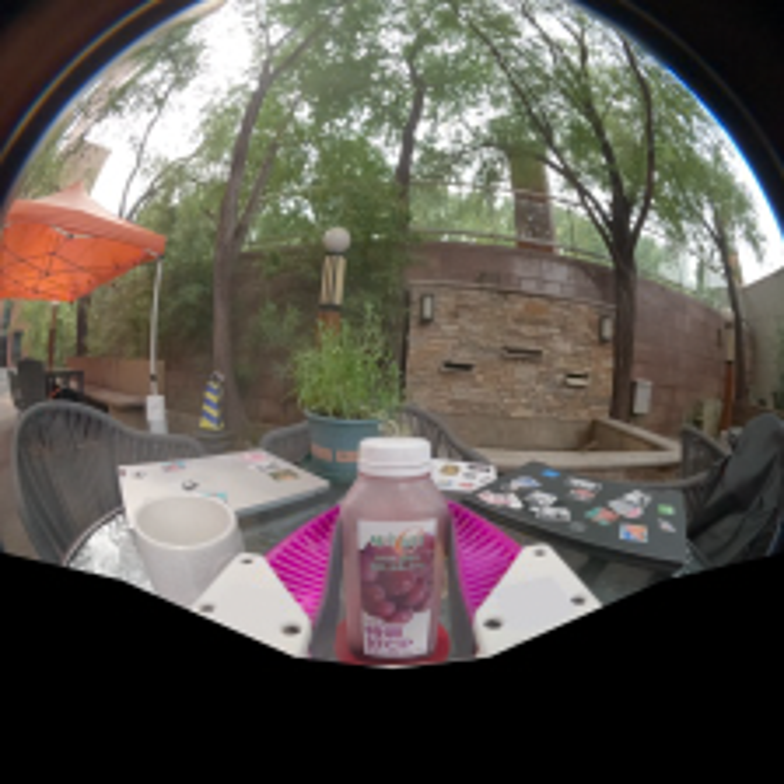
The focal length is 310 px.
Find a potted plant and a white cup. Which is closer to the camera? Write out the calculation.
Potted plant: pixel (348, 386), depth ≈ 50.7 cm
White cup: pixel (180, 558), depth ≈ 12.7 cm
Comparison: 12.7 < 50.7
Answer: white cup
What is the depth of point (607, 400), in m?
2.993
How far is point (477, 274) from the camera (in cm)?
300.1
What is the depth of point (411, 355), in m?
3.118
